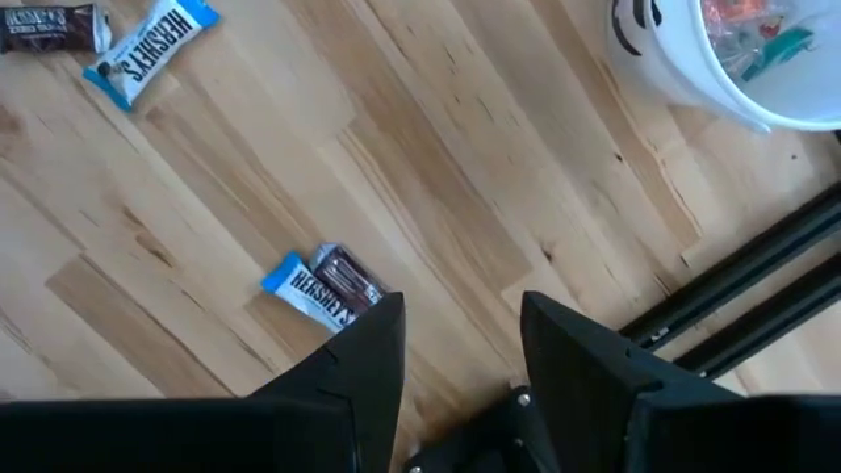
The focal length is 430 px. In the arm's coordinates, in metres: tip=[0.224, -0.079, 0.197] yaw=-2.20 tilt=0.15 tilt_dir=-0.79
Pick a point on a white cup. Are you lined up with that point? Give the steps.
White cup: at (749, 53)
Spot straight below the gripper: (437, 201)
Error right in the image ~ 0.177 m
Error up in the image ~ 0.094 m
Image right, in the arm's axes = (cos(yaw), sin(yaw)) = (cos(-2.20), sin(-2.20)) = (-0.589, -0.808)
Image up, in the arm's axes = (-sin(yaw), cos(yaw)) = (0.808, -0.589)
Move = error right * image right + error up * image up = 0.177 * (-0.589, -0.808) + 0.094 * (0.808, -0.589) = (-0.028, -0.198) m
Goal = tip + move = (0.224, -0.079) + (-0.028, -0.198) = (0.196, -0.277) m
Distance to move = sqrt((-0.028)**2 + (-0.198)**2) = 0.200 m
Lined up (within 0.02 m)? 0.200 >= 0.02, so no
